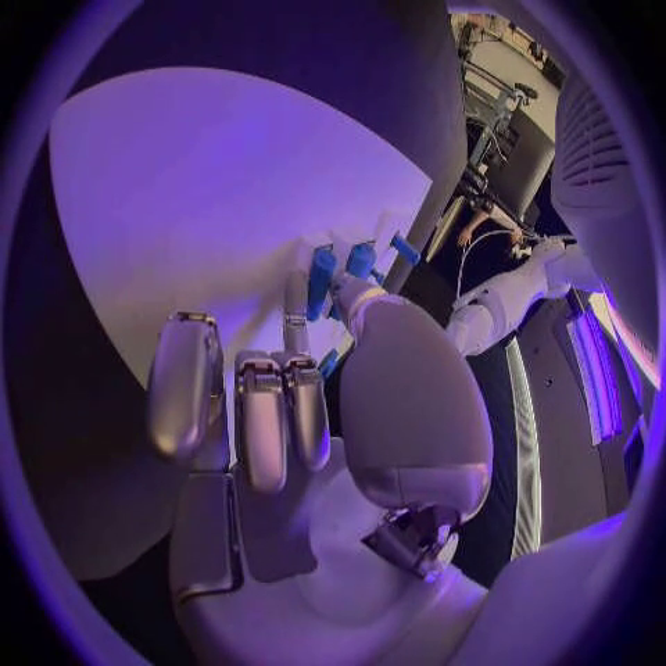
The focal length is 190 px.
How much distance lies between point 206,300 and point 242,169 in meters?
0.054

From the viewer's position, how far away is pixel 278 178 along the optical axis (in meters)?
0.076

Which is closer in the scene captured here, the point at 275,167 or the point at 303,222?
the point at 275,167

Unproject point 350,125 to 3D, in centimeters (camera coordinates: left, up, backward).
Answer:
(-1.3, 9.8, -8.3)

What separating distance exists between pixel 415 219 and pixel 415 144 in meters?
0.168

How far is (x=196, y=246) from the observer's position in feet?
0.211

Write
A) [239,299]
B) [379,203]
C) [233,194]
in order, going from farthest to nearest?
[379,203] → [239,299] → [233,194]

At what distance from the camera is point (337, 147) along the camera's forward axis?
88 millimetres

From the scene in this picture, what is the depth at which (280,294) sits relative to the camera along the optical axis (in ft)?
0.430

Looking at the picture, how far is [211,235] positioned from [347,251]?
9.2cm

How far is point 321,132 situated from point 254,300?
88 millimetres

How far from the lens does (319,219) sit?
0.380 ft

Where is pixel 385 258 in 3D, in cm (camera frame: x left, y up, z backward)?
(-8.6, 8.9, -26.6)

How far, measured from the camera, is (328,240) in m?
0.120

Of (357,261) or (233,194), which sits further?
(357,261)

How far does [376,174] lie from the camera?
129 mm

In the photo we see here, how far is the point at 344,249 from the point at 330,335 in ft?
0.529

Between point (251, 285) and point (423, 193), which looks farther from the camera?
point (423, 193)

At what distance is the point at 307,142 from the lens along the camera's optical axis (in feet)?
0.243

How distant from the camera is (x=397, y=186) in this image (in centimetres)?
16.7

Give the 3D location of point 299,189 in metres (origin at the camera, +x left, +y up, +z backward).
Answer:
(0.016, 0.062, -0.089)

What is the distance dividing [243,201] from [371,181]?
0.107 meters

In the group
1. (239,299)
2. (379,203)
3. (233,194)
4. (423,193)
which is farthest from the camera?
(423,193)
